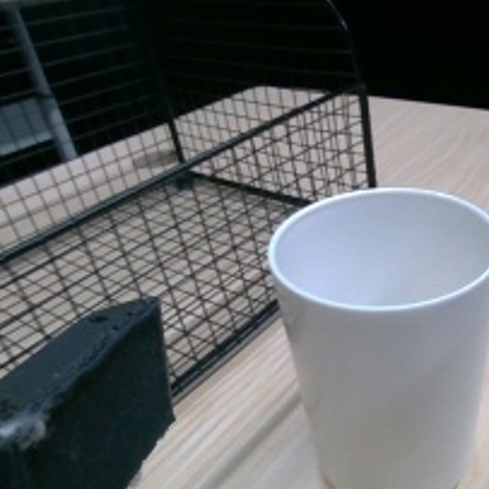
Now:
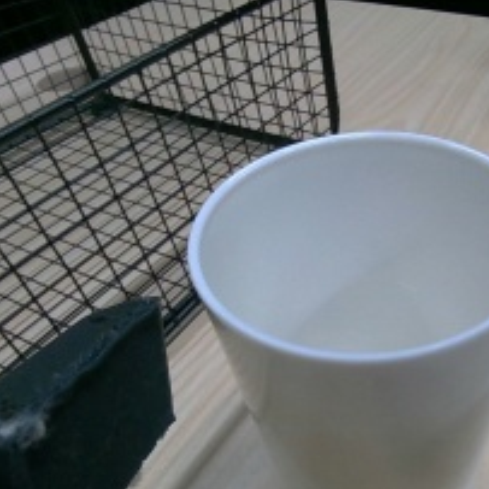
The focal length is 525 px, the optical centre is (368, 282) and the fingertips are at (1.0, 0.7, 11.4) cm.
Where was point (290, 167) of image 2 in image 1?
[335, 211]
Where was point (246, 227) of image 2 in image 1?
[301, 250]
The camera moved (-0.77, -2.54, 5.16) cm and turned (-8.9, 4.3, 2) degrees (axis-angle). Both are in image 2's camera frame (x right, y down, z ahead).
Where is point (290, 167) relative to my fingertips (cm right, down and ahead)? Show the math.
In image 1: (335, 211)
Lens distortion: small
With the camera's turn undone = (335, 211) rotated by (8.9, -4.3, -2) degrees = (289, 127)
Shift in y = 127 - 167 = -40 px
Pixels from centre = 127 - 282 = -155 px
Depth = (focal length · move down - pixels from centre · move ahead) / shift = (525 · (-2.54) - (-155) · 5.16) / (-40) = (-1333.5 - (-799.8)) / (-40) = -533.7 / (-40) = 13.3 cm
Right of the camera = (x - centre x) · depth / focal length = (290 - 368) · 13.3 / 525 = -2.0 cm
Down from the camera = (y - centre y) · depth / focal length = (167 - 282) · 13.3 / 525 = -2.9 cm
Offset = (right, down, depth) - fingertips = (-2.0, -2.9, 13.3) - (1.0, 0.7, 11.4) = (-3.0, -3.6, 1.9) cm
Between the fingers? no
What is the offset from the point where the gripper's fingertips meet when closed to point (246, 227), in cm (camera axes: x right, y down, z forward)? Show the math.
In image 1: (301, 250)
Lens distortion: small
With the camera's turn undone = (301, 250) rotated by (8.9, -4.3, -2) degrees = (256, 169)
Shift in y = 169 - 227 = -58 px
Pixels from centre = 169 - 282 = -113 px
Depth = (focal length · move down - pixels from centre · move ahead) / shift = (525 · (-2.54) - (-113) · 5.16) / (-58) = (-1333.5 - (-583.08)) / (-58) = -750.42 / (-58) = 12.9 cm
Right of the camera = (x - centre x) · depth / focal length = (246 - 368) · 12.9 / 525 = -3.0 cm
Down from the camera = (y - centre y) · depth / focal length = (227 - 282) · 12.9 / 525 = -1.4 cm
Offset = (right, down, depth) - fingertips = (-3.0, -1.4, 12.9) - (1.0, 0.7, 11.4) = (-4.0, -2.1, 1.5) cm
Between the fingers? no
